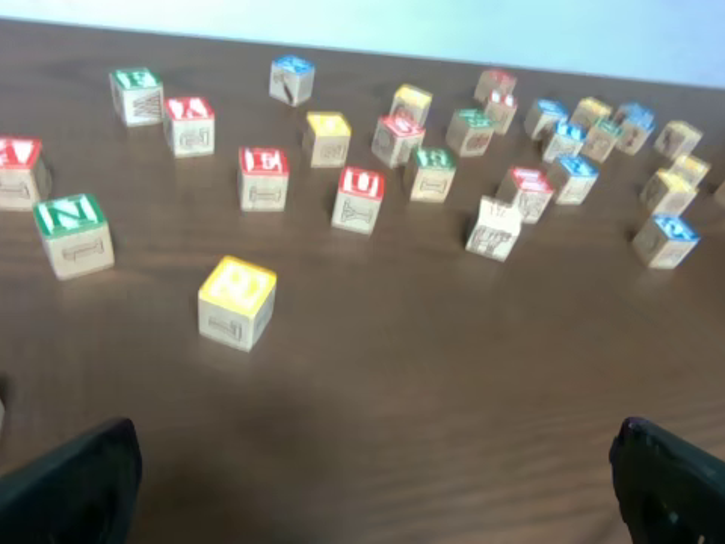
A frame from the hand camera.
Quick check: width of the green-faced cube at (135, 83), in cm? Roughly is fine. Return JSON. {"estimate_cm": 4}
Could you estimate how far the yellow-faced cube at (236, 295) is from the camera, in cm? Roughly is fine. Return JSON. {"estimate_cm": 24}
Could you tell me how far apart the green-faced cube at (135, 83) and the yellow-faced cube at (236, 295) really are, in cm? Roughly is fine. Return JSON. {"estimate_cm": 22}
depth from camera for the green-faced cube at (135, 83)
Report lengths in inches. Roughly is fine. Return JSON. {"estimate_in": 14}
